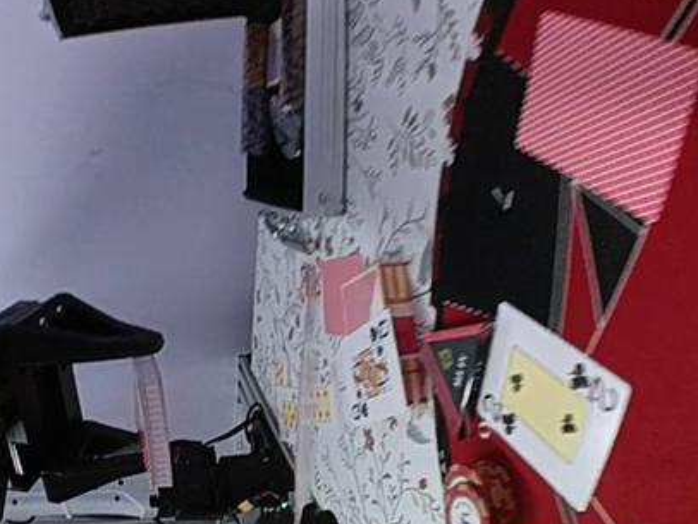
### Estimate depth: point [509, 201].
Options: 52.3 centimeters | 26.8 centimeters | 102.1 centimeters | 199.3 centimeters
26.8 centimeters

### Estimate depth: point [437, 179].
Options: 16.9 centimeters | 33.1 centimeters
33.1 centimeters

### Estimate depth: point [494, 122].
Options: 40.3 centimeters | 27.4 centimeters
27.4 centimeters

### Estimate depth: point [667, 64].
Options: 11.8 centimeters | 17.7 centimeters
17.7 centimeters

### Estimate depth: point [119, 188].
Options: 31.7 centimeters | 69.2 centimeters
69.2 centimeters

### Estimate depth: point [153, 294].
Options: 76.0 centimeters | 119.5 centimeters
76.0 centimeters

